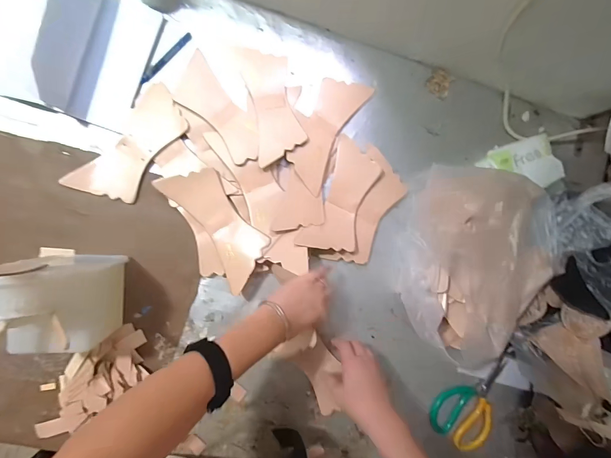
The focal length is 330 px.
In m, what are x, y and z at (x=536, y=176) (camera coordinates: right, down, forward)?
(0.410, -0.093, 0.591)

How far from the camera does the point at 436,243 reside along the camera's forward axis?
530 mm

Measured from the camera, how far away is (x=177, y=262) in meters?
0.558

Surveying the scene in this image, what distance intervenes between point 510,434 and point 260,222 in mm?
621

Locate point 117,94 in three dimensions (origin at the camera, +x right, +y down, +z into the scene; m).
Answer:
(-0.307, -0.219, 0.541)

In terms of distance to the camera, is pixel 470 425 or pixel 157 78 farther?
pixel 470 425

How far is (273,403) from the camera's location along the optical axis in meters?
0.581

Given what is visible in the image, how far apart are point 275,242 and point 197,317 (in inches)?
7.36

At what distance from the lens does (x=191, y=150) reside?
0.555 m

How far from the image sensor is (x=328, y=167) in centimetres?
58.7

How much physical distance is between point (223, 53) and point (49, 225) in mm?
401

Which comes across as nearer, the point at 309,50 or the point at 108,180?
the point at 108,180

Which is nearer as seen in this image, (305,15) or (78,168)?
(78,168)

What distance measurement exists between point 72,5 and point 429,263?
65.3cm

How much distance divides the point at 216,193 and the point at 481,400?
0.609 m

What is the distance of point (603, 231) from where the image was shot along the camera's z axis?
0.512 m

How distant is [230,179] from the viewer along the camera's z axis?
55.6 cm

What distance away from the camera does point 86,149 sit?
0.540 meters

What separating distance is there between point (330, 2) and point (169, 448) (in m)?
0.669

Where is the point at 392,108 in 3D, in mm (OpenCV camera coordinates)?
(159, -220, 607)

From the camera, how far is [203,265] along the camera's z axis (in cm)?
55.5
